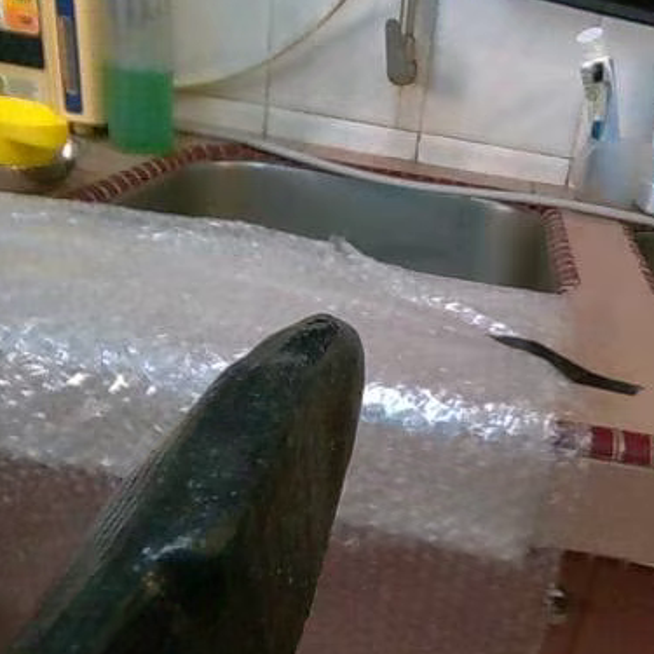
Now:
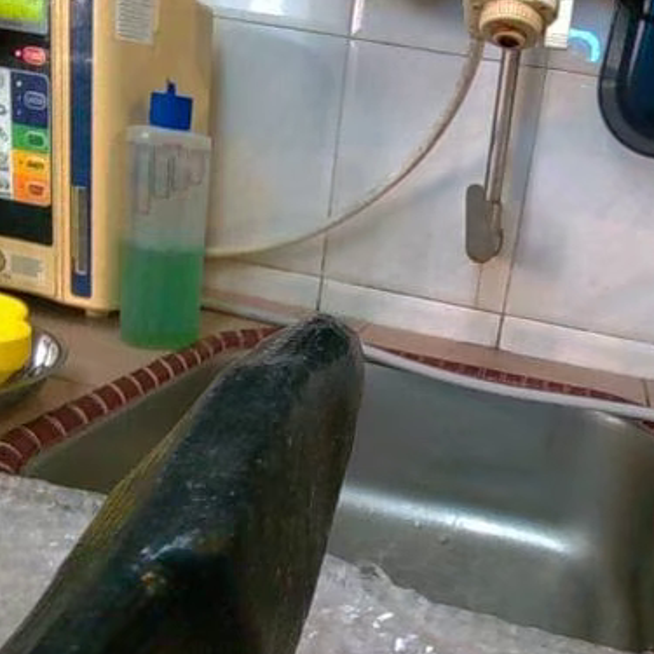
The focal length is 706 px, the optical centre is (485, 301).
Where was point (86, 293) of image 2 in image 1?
[78, 110]
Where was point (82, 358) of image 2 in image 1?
[88, 157]
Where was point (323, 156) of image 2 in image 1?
out of view
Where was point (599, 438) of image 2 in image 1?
[494, 223]
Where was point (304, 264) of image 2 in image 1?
[250, 94]
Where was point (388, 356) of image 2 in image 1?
[327, 164]
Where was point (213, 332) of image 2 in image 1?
[184, 146]
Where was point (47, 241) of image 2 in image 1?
[40, 65]
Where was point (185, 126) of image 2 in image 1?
out of view
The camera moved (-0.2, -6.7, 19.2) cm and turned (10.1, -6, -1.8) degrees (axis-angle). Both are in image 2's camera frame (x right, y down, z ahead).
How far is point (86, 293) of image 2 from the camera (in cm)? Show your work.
Match in image 1: (78, 110)
Lens distortion: small
With the camera's turn undone = (78, 110) rotated by (-10.1, 6, 1.8) degrees = (186, 235)
Disparity in x = 186 - 86 = 100 px
Pixels from centre = 186 - 485 = -299 px
Depth = (focal length × move right - pixels from centre × move ahead) / disparity = (706 × (-0.2) - (-299) × 19.2) / 100 = (-141.2 - (-5740.8)) / 100 = 5599.6 / 100 = 56.0 cm
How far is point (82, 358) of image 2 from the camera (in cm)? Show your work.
Match in image 1: (88, 157)
Lens distortion: small
With the camera's turn undone = (88, 157) rotated by (-10.1, 6, 1.8) degrees = (190, 277)
Disparity in x = 190 - 82 = 108 px
Pixels from centre = 190 - 485 = -295 px
Depth = (focal length × move right - pixels from centre × move ahead) / disparity = (706 × (-0.2) - (-295) × 19.2) / 108 = (-141.2 - (-5664)) / 108 = 5522.8 / 108 = 51.1 cm
